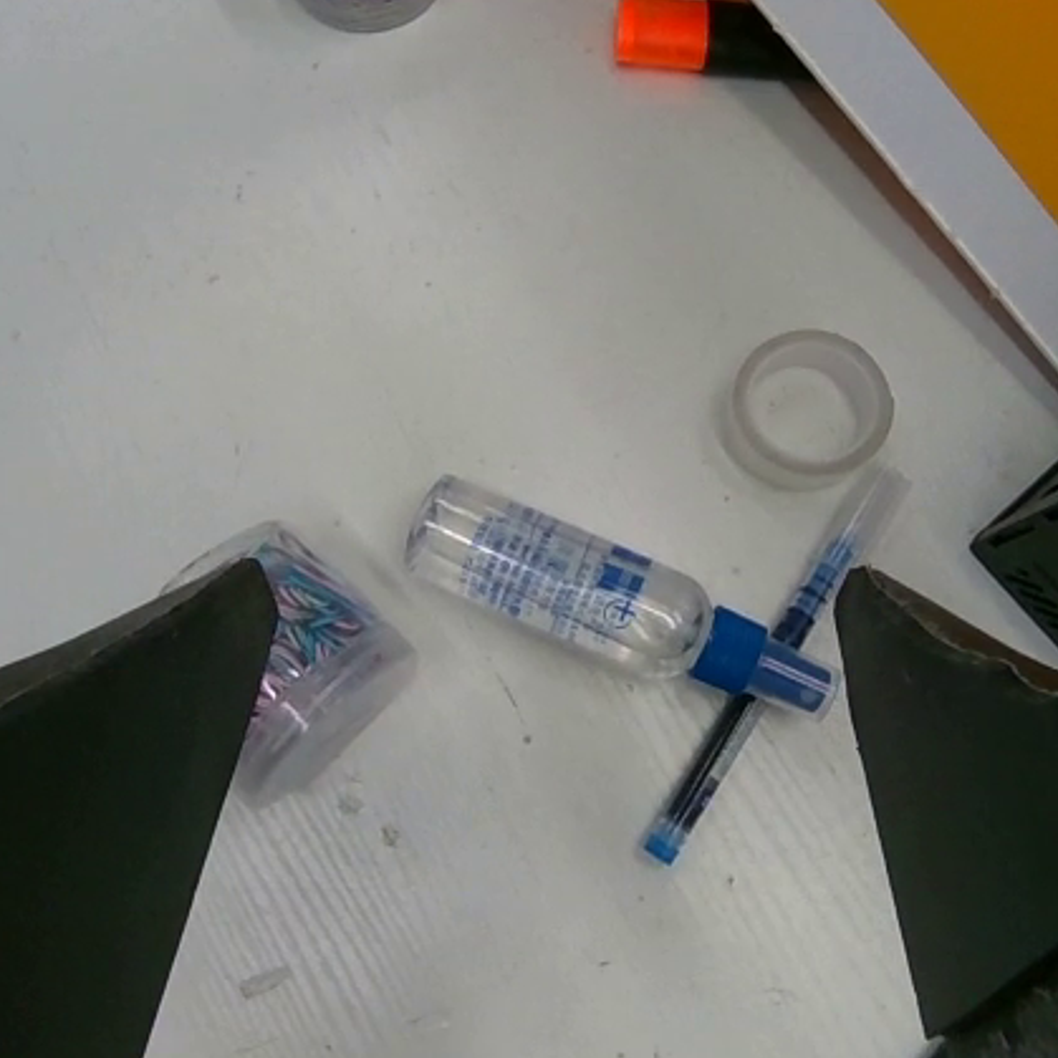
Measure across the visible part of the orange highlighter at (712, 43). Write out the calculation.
Physical span ≈ 2.6 cm
Opposite edges: (711, 73), (716, 0)
Span in the image = √((716 - 711)² + (73 - 0)²) = 73 px
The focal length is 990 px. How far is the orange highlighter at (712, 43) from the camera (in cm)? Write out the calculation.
Depth = focal length · physical span / span in the image = 990 · 2.6 / 73 = 35.3 cm
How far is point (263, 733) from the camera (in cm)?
24.1
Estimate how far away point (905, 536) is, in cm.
32.1
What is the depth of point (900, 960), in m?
0.287
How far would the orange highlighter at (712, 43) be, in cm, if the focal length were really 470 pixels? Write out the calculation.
Depth = focal length · physical span / span in the image = 470 · 2.6 / 73 = 16.7 cm
